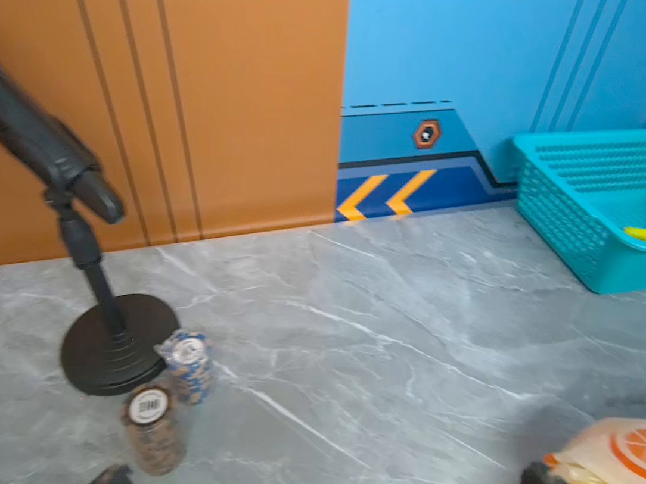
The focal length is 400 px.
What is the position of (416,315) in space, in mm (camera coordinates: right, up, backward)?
(112, -84, -475)

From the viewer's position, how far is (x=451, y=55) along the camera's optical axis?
53.4 centimetres

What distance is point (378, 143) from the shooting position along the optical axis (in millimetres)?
582

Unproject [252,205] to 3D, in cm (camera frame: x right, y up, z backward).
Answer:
(-10.2, 4.9, -58.4)

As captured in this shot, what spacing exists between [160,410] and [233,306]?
177 millimetres

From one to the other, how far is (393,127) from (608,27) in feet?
1.080

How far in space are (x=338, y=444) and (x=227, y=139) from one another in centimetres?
36.1

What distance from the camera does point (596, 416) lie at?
389 mm

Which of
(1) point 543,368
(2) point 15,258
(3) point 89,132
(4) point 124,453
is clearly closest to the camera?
(4) point 124,453

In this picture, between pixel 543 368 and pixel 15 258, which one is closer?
pixel 543 368

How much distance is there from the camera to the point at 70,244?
0.333 metres

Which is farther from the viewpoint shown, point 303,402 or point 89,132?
point 89,132

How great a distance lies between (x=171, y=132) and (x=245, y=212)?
144mm

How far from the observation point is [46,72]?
42.4 centimetres

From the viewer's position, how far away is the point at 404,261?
1.797 ft

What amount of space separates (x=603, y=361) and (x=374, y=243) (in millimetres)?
302

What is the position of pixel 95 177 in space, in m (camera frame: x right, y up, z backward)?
(-0.165, 0.043, -0.296)

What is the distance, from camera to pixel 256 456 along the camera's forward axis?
0.346 metres

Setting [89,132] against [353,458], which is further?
[89,132]

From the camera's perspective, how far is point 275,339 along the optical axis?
0.440 m

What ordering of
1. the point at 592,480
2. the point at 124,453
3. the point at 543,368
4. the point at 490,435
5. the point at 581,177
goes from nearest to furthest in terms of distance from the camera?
the point at 592,480
the point at 124,453
the point at 490,435
the point at 543,368
the point at 581,177

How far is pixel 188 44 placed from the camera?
446 millimetres

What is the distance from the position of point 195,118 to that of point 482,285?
412 millimetres
